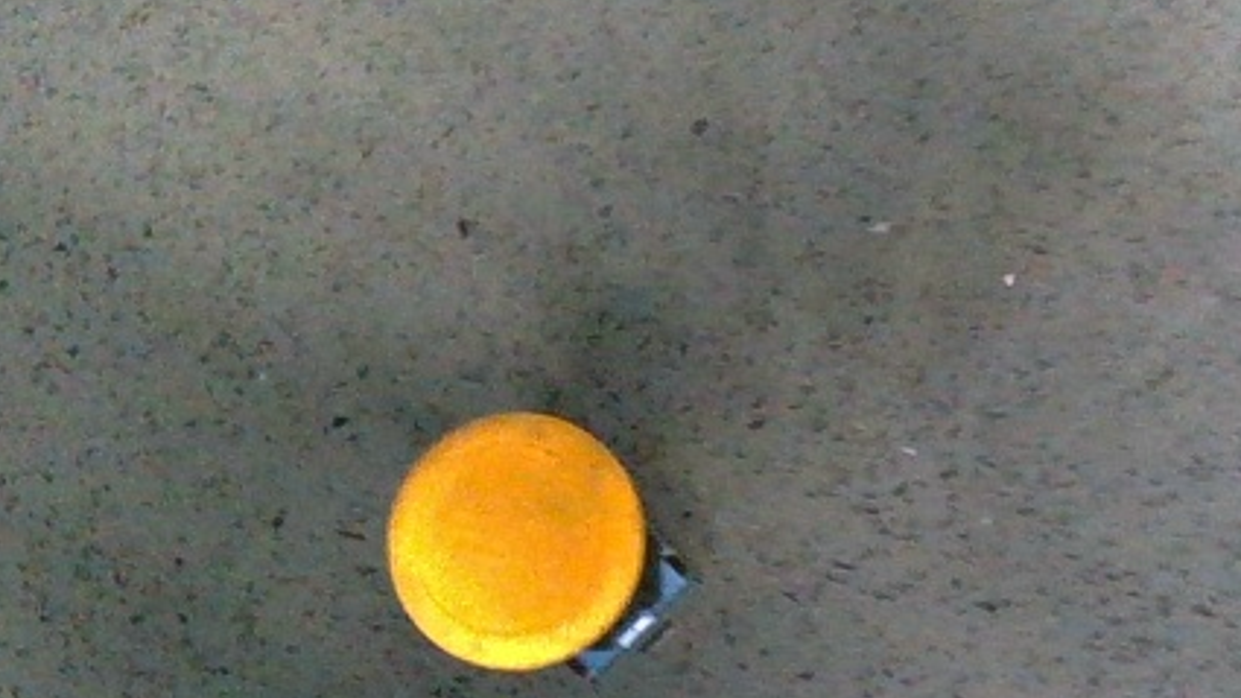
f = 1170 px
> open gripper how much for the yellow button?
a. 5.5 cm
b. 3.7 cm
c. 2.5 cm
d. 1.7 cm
b.
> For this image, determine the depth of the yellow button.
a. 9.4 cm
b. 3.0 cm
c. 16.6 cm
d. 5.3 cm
c.
